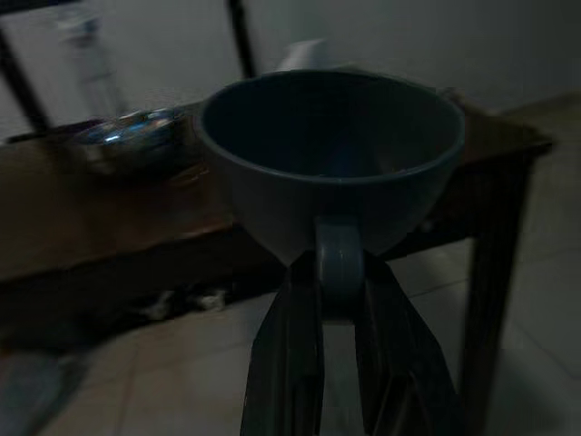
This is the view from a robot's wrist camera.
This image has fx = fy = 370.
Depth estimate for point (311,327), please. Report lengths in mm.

75 mm or so.

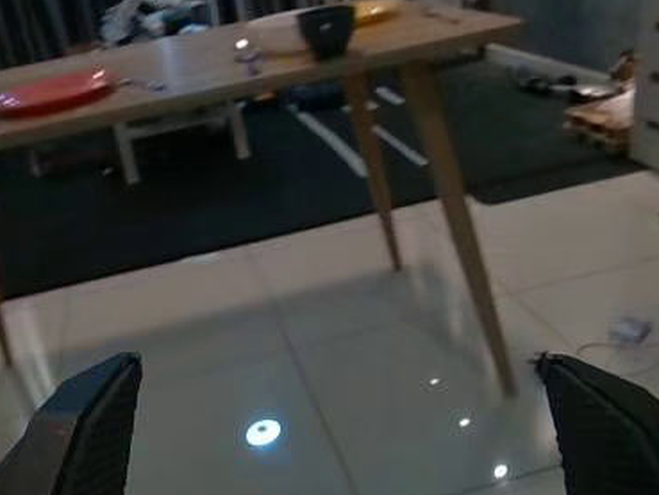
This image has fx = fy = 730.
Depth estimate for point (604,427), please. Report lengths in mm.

92 mm or so.

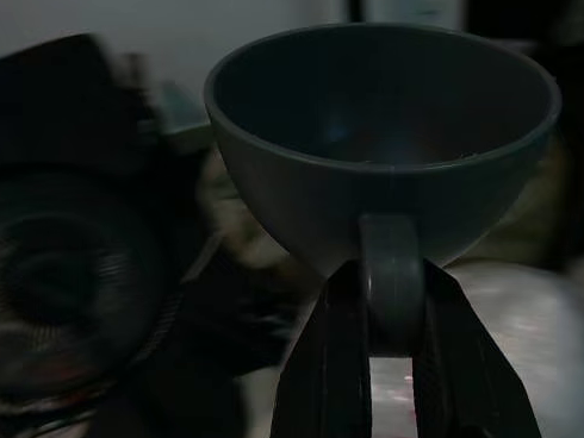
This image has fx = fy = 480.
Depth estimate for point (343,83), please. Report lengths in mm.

181 mm or so.

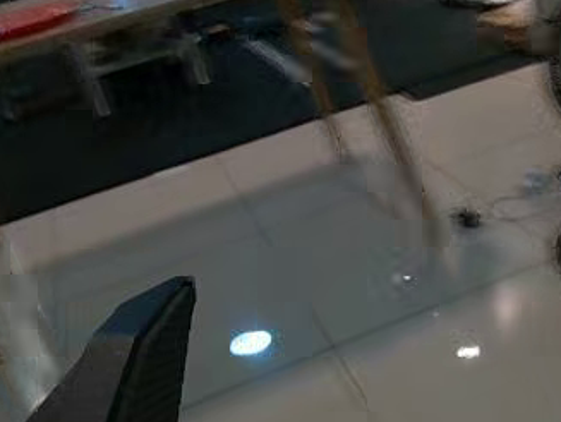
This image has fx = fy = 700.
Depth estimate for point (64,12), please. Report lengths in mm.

1173 mm or so.

